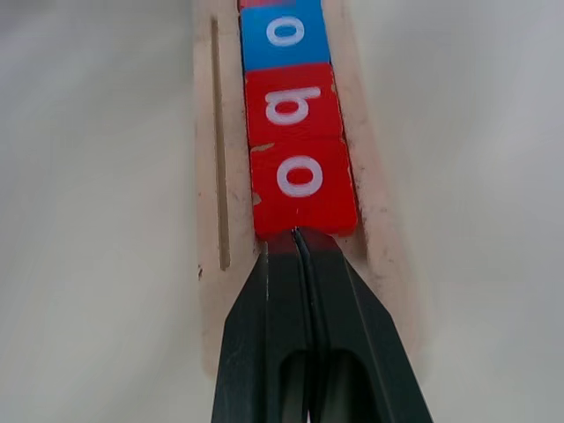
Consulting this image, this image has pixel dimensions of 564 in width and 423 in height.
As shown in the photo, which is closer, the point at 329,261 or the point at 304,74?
the point at 329,261

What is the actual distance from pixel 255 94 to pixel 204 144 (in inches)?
1.00

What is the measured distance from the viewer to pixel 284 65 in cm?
12.8

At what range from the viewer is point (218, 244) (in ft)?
0.365

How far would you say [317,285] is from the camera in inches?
2.56

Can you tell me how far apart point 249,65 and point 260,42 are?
0.012 meters

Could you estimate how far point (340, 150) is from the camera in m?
0.111

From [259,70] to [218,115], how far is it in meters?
0.022

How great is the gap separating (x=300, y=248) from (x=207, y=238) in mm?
45

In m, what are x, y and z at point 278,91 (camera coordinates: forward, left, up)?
(0.124, 0.000, 0.043)

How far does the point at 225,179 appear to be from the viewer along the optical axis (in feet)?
0.393

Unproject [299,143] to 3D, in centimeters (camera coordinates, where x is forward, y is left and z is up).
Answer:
(11.3, -0.7, 2.2)

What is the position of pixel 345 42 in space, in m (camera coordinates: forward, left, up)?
(0.139, -0.027, 0.068)

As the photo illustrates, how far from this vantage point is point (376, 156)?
4.74 inches

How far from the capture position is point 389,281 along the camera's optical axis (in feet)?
0.344

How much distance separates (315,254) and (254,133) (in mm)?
59

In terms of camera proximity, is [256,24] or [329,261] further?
[256,24]

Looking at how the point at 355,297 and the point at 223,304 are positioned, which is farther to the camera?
the point at 223,304

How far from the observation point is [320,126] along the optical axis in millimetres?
115

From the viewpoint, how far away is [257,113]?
0.396 feet
